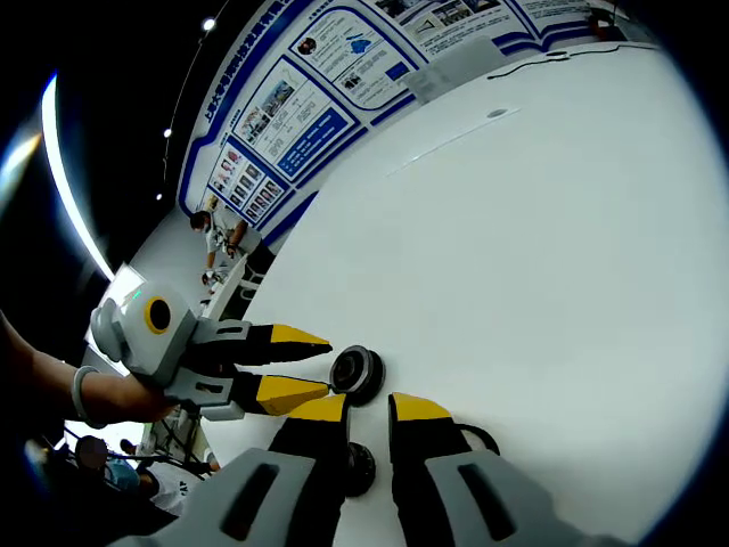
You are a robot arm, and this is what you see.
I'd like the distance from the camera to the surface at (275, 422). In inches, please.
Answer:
The camera is 8.6 inches from the surface at (275, 422).
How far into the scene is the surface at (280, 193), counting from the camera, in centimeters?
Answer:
Approximately 275.4 centimeters.
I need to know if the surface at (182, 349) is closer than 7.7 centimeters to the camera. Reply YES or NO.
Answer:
NO
